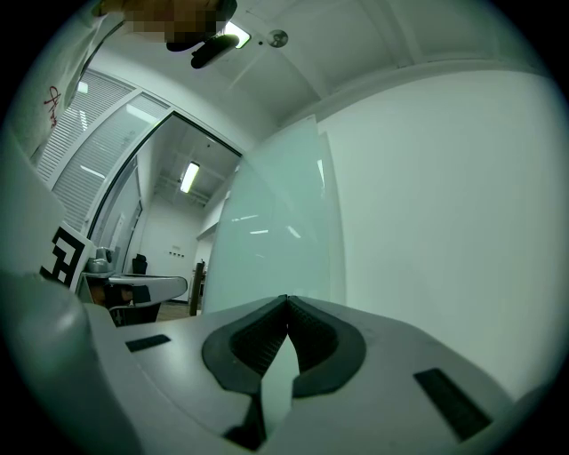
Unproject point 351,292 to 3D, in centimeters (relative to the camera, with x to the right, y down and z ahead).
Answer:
(26.6, 26.6, 47.6)

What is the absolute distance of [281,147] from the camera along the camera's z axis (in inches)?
36.94

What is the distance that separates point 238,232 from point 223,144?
1.038m

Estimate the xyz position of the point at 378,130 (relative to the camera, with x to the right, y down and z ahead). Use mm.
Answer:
(583, -608, 633)

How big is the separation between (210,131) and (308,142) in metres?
1.041

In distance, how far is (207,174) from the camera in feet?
10.721

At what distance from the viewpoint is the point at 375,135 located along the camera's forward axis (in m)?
0.637

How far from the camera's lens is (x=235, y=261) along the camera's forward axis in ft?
2.523

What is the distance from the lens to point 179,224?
3602 mm

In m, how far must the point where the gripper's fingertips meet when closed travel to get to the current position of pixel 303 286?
0.414

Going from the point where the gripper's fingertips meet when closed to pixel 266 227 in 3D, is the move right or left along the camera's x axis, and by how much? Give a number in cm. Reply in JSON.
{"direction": "left", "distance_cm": 9.6}

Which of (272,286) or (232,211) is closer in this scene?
(272,286)

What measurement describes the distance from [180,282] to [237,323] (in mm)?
141

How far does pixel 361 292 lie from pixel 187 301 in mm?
4920

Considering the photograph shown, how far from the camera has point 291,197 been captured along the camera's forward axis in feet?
2.224

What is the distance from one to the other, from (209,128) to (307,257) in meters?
1.512

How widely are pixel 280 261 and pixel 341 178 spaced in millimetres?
573

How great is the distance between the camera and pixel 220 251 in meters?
0.915

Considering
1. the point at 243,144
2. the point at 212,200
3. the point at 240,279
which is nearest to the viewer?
the point at 240,279

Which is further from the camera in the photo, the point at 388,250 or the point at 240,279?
the point at 240,279

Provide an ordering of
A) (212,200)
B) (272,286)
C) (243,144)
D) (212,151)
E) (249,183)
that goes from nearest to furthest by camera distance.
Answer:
(272,286)
(249,183)
(243,144)
(212,151)
(212,200)

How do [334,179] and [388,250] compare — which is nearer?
[388,250]

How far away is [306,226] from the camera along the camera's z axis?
1.861 feet

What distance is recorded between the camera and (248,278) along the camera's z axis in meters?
0.655

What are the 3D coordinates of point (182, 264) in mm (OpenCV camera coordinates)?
(-3173, 1162, 3469)

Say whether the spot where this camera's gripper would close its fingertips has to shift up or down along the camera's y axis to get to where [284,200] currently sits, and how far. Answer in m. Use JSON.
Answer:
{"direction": "up", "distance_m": 0.193}

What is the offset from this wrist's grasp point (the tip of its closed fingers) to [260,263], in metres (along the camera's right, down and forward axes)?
(-0.114, 0.128, 0.535)
